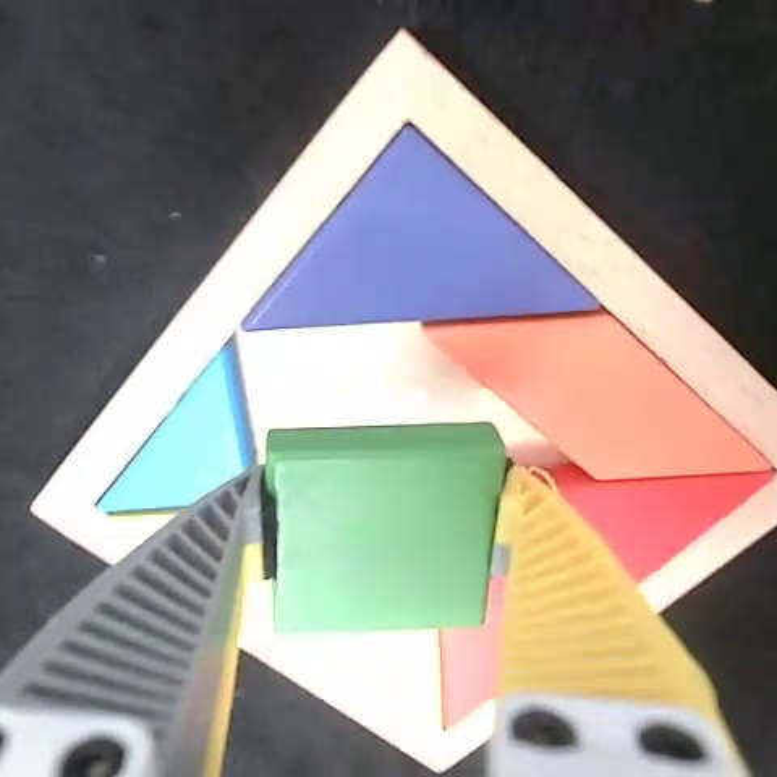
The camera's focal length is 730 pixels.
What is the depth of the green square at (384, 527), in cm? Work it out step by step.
Actual size ≈ 3.7 cm
Endpoints: (264, 532), (495, 524)
Size in the image = √((495 − 264)² + (532 − 524)²) = 231 px
Depth = focal length × actual size ÷ size in the image = 730 × 3.7 ÷ 231 = 11.7 cm
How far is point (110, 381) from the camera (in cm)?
14.9
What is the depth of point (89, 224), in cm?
13.6
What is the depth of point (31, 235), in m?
0.14
